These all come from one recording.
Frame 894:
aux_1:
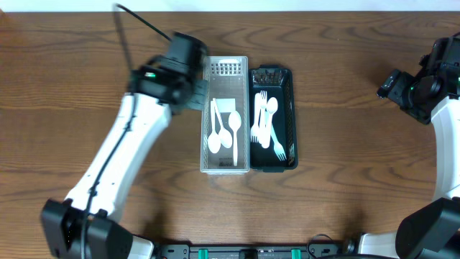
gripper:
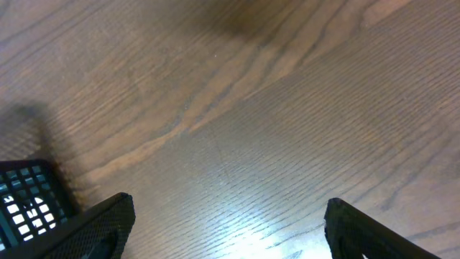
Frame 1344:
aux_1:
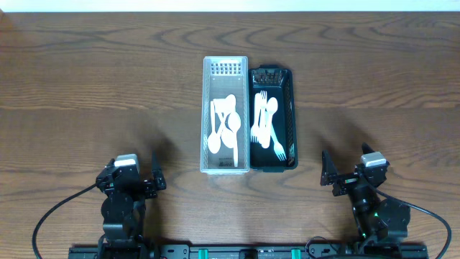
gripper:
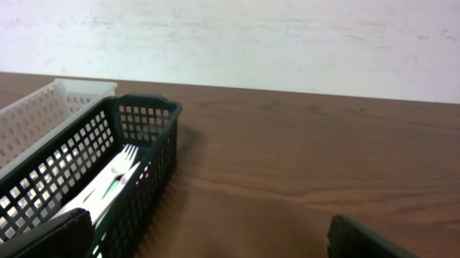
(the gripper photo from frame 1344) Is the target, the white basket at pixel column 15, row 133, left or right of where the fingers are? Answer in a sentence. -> The lateral correction needed for the white basket at pixel column 15, row 133 is to the left.
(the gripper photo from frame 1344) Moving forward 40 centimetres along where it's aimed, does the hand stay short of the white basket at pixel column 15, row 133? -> Nope.
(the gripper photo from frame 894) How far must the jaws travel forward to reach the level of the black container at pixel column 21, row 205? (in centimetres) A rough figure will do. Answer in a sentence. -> Ignoring sideways offset, the black container at pixel column 21, row 205 is ahead of the fingertips along the gripper's pointing direction by 12 centimetres.
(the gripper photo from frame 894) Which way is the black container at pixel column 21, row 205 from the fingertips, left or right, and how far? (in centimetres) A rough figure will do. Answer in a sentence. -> The TCP must translate sideways to align with the black container at pixel column 21, row 205, by 22 centimetres left.
